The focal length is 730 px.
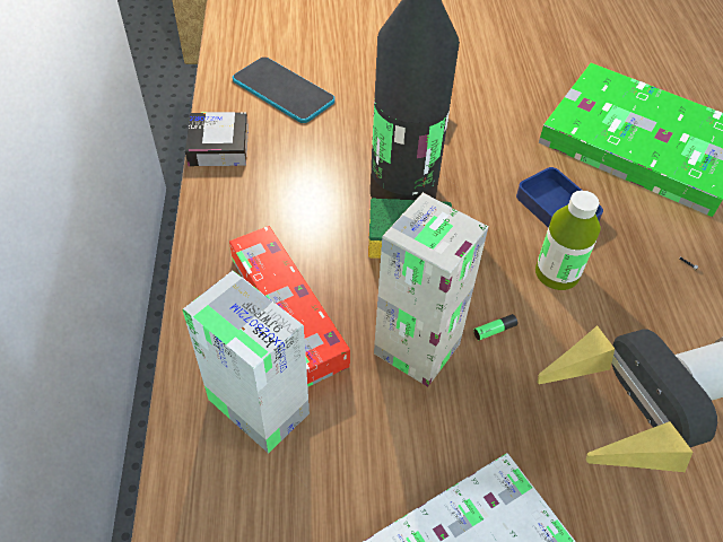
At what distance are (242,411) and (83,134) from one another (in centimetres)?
71.3

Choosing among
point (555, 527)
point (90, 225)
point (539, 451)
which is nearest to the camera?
point (555, 527)

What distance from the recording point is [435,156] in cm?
87.5

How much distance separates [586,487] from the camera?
2.375ft

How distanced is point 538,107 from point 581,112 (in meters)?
0.075

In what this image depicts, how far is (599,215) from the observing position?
922 millimetres

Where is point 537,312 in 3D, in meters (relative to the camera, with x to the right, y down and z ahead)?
(0.205, 0.048, 0.853)

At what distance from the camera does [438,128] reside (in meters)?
0.840

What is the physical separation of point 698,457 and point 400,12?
21.53 inches

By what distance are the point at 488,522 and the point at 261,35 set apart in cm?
83.5

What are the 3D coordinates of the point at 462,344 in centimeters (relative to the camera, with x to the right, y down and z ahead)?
(11.4, 8.3, 82.3)

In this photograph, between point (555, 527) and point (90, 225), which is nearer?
point (555, 527)

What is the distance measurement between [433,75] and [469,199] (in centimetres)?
23.1

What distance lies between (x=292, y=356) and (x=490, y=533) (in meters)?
0.240

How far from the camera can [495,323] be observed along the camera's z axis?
32.46 inches

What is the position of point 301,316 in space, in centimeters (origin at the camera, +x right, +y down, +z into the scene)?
(-6.5, 5.0, 79.6)

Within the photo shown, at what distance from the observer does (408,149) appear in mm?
850

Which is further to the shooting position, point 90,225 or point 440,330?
point 90,225

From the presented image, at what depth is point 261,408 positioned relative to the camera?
0.663m

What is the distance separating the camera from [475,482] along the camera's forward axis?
2.261ft

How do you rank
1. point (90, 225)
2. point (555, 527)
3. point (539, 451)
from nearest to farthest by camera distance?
point (555, 527)
point (539, 451)
point (90, 225)

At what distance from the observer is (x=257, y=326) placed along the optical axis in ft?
2.074
